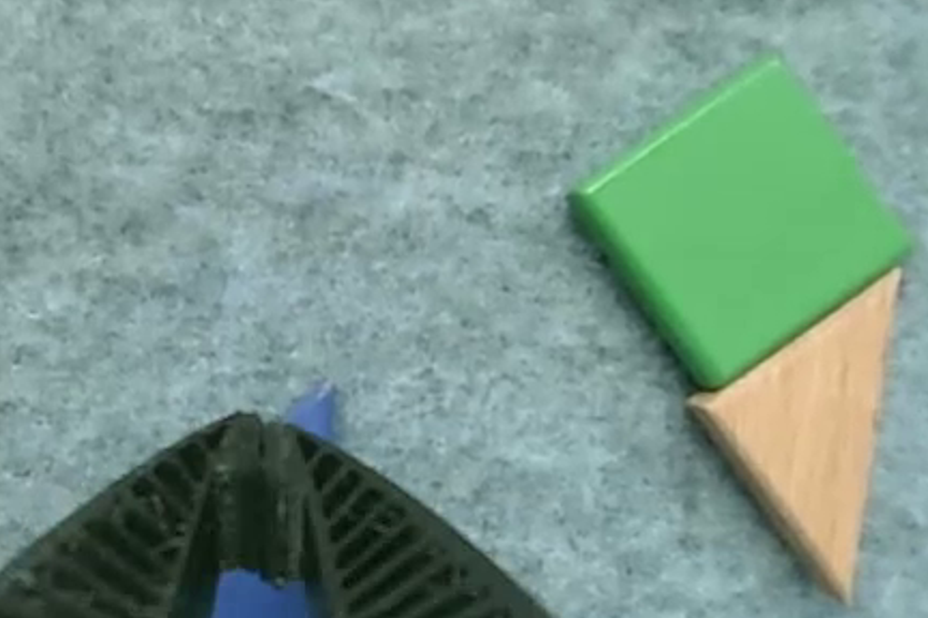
**If your eyes travel down the frame, which of the green square block @ [742, 222] or the bare wooden triangle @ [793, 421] is the final one they meet?**
the bare wooden triangle

**Drag the bare wooden triangle horizontally toward the nearest side edge of the frame. Which of its sides is at the front, right or left?**
right

**Which half of a mirrored copy of this photo contains the green square block @ [742, 222], left or right?**
left

**If the bare wooden triangle gets towed away from the middle of the image, which side goes last, left or right?**
left

**Suppose the planner flips the frame vertically. Which side, right or left, holds the green square block @ [742, 222]?**
right

